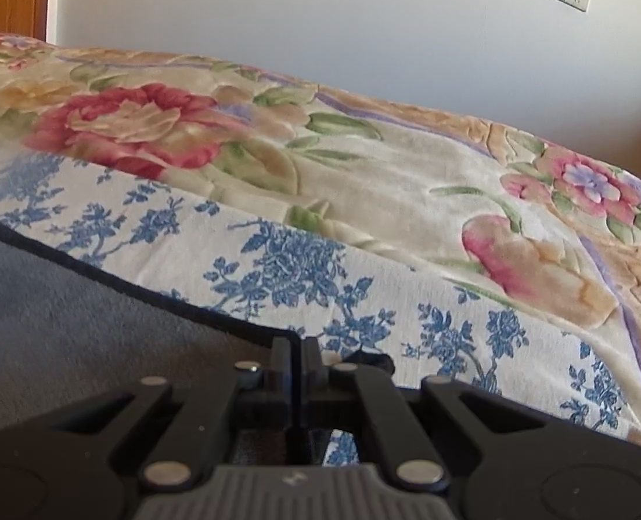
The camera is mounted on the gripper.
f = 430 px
the point at <258, 152> depth value (m)	0.40
straight-line distance the point at <591, 23> to the point at <634, 279> (m)	1.03
Euclidean the point at <308, 171>–the point at <367, 375> (m)	0.31
the point at <638, 95> to the point at <258, 152> dist (m)	1.27
larger camera distance the point at <591, 23> or the point at <308, 171>	point at <591, 23>
the point at <368, 46> camera distance (m)	1.15
the point at <367, 375> distance from lens (m)	0.09
